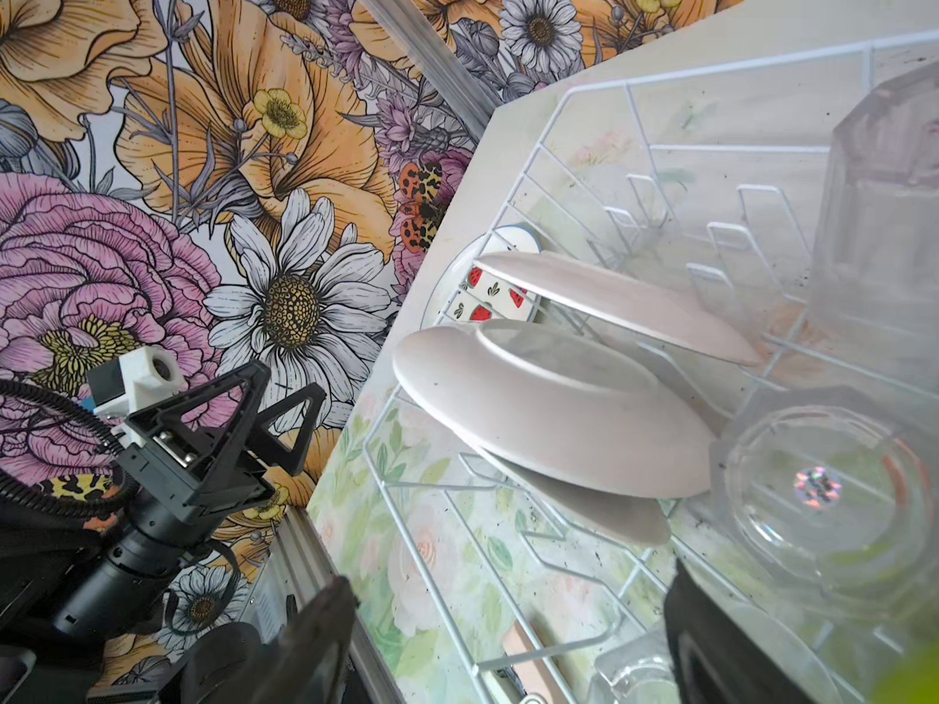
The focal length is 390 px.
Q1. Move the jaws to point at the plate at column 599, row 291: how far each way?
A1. 1.8 inches right, 1.4 inches up

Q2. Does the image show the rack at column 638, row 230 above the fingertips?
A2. yes

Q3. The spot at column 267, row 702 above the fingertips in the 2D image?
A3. no

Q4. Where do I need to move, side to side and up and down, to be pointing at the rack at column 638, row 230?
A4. 5.0 inches right, 1.3 inches up

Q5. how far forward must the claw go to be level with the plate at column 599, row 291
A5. approximately 4.7 inches

